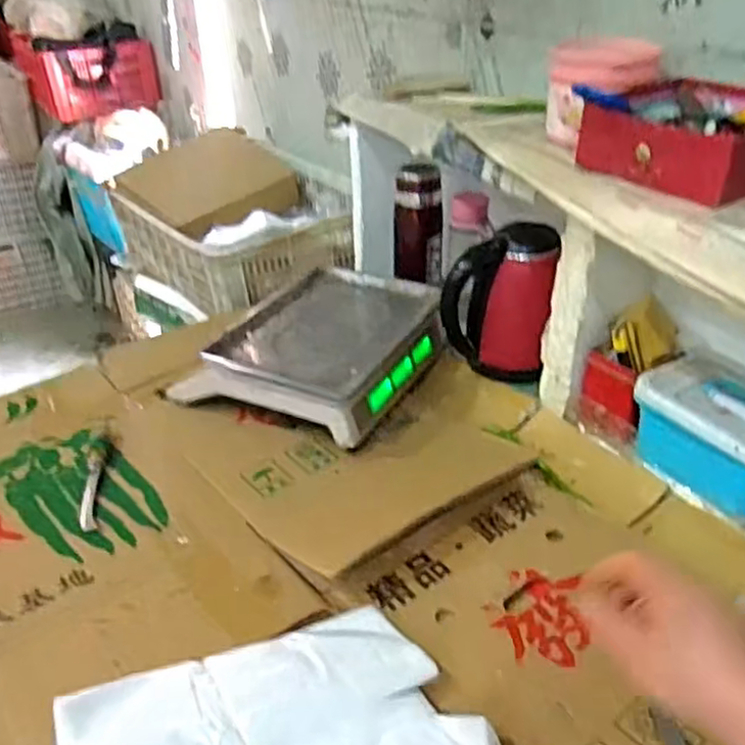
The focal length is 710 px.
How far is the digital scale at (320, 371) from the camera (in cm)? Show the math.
Opposite edges: (200, 354), (440, 352)
Physical size: about 35.9 cm
Size in the image = sqrt((440 - 200)^2 + (354 - 352)^2) = 240 px
Distance from the camera = focal length * physical size / size in the image = 710 * 35.9 / 240 = 106.2 cm
